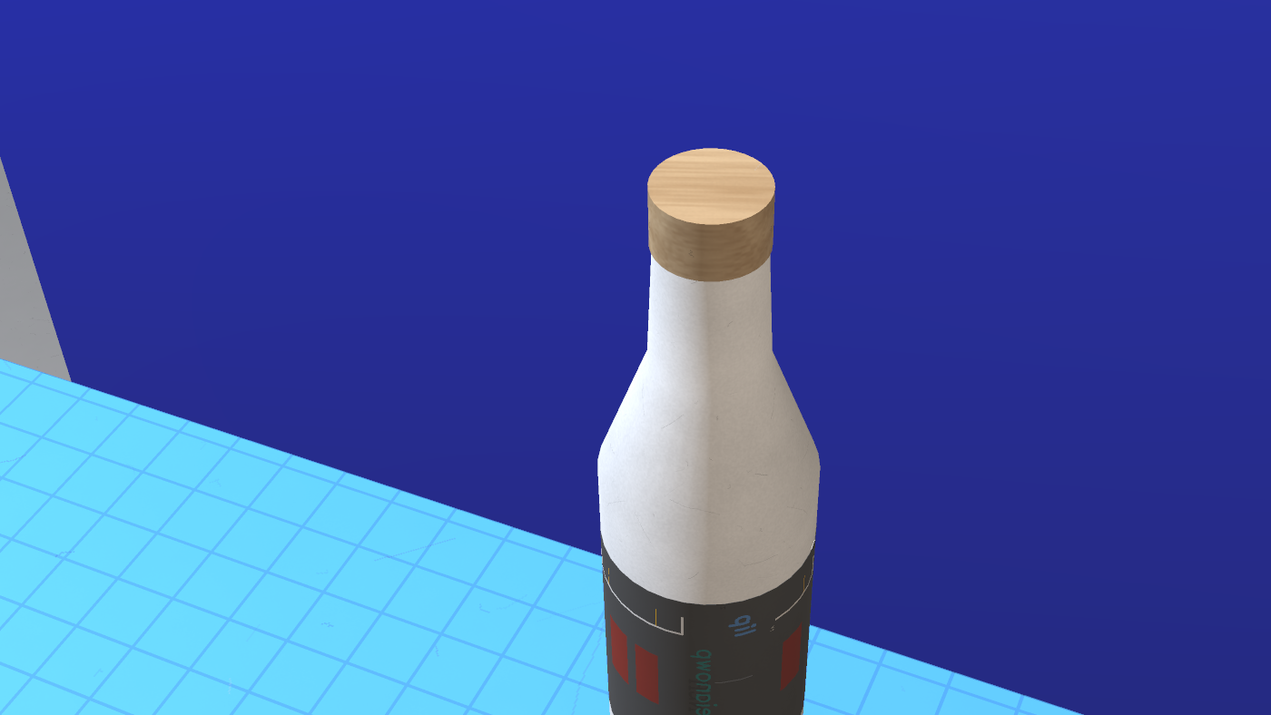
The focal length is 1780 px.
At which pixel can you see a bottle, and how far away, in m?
[708, 466], 0.451 m

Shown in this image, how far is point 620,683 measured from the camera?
0.521 metres

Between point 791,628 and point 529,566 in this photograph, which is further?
point 529,566

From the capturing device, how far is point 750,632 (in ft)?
1.593

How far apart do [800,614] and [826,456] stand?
0.573 meters

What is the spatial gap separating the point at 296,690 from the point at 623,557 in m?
0.174

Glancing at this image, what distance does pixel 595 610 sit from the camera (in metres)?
0.623

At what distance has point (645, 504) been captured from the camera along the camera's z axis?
0.461 meters

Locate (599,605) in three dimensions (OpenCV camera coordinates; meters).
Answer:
(-0.013, 0.087, 0.625)

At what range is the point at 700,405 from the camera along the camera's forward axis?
0.444 m

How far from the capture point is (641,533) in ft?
1.527

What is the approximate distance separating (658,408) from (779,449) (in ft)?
0.110

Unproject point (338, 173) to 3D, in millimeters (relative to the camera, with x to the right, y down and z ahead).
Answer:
(-182, -113, 1092)

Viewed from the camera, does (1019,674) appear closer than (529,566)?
No

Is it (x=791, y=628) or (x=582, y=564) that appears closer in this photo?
(x=791, y=628)

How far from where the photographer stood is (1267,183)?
829 mm

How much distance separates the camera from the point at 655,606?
1.579 feet

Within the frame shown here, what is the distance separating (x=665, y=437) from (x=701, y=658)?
74mm
